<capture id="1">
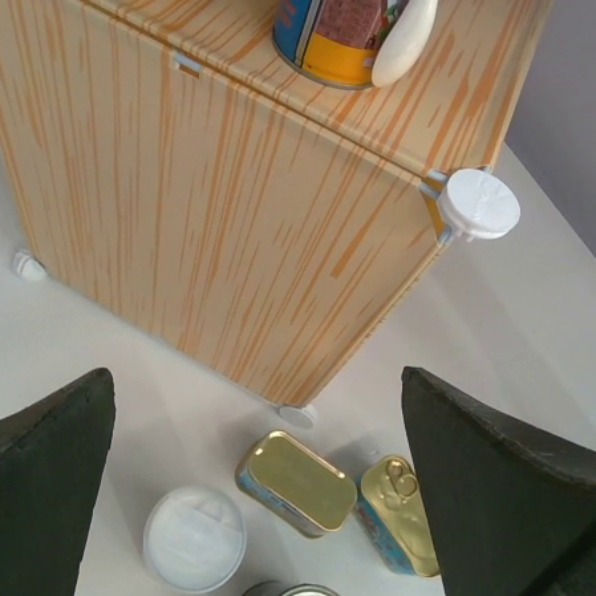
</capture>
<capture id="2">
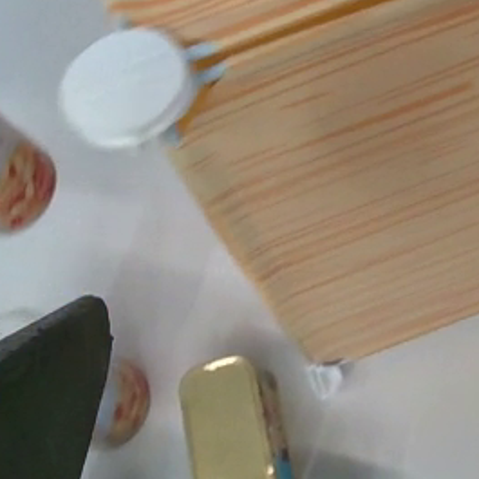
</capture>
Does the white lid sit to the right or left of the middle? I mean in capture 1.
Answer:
left
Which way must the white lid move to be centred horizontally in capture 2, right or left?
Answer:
right
